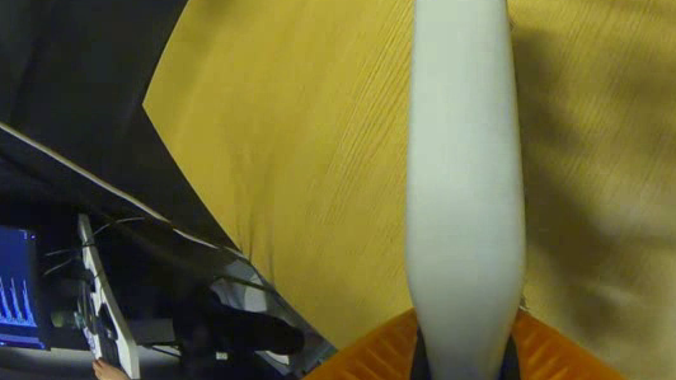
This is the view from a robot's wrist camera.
closest to cam between the surface at (530, 360) and the surface at (203, 67)? Reply in plain English.
Should be the surface at (530, 360).
So which is further, the surface at (624, 211) or the surface at (442, 187)? Reply in plain English.
The more distant is the surface at (624, 211).
What is the distance between the surface at (530, 360) and the surface at (624, 211), measured point to point? Reply in plain English.
12.5 centimeters
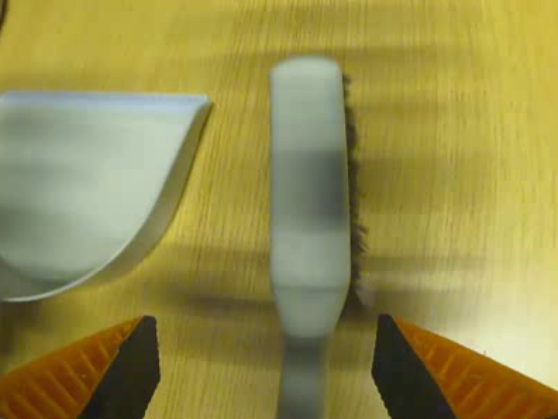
closest to cam between the surface at (530, 312) and the surface at (131, 177)? Reply in plain English.
Should be the surface at (530, 312).
So which is further, the surface at (420, 265) or the surface at (35, 241)? Reply in plain English.
The more distant is the surface at (35, 241).
What is the distance between the surface at (420, 265) and the surface at (172, 185), measured point to point? Reply in plain English.
13.5 centimeters
